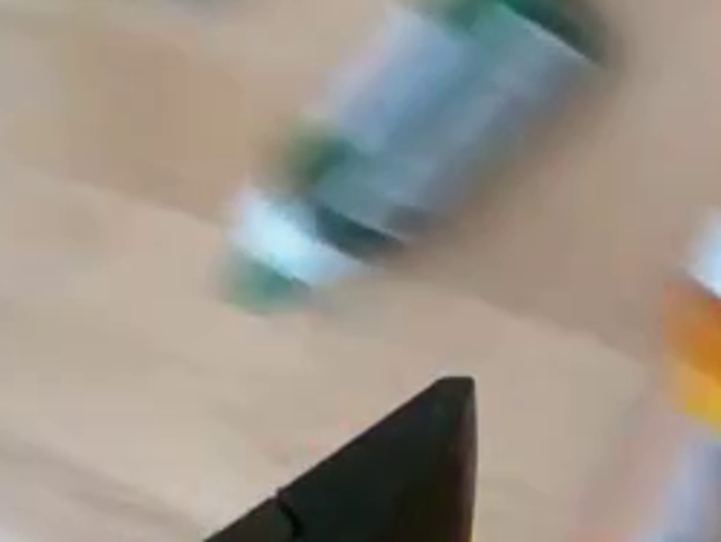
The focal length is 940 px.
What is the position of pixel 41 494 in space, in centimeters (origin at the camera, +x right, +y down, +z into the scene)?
(-10.6, 7.7, 35.5)

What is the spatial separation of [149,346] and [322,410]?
0.218ft

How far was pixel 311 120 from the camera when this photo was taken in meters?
0.270

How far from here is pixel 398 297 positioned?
0.262m

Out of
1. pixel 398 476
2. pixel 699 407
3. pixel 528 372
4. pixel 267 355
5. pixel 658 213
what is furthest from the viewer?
pixel 267 355

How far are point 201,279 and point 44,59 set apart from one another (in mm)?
89

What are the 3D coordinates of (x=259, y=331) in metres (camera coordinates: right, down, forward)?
(-0.028, 0.018, 0.291)

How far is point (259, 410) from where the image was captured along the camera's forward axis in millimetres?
295

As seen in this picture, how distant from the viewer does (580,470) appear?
23.8 centimetres

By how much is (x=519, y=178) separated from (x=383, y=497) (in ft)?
0.559

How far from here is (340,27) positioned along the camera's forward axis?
260 millimetres

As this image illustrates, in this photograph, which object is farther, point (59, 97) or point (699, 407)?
point (59, 97)

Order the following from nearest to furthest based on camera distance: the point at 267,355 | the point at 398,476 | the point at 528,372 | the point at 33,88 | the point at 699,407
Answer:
the point at 398,476 < the point at 699,407 < the point at 528,372 < the point at 267,355 < the point at 33,88

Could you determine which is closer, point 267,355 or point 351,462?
point 351,462

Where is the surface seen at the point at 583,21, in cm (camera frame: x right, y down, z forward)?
(5.3, -6.0, 21.9)

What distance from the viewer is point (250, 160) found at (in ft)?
0.930

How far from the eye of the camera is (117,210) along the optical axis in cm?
31.5

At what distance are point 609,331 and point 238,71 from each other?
0.429ft

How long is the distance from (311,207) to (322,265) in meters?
0.015

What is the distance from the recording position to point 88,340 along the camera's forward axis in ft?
1.085

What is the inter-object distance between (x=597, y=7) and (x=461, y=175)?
5.2 cm

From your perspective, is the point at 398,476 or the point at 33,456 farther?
the point at 33,456

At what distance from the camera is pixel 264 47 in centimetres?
27.5
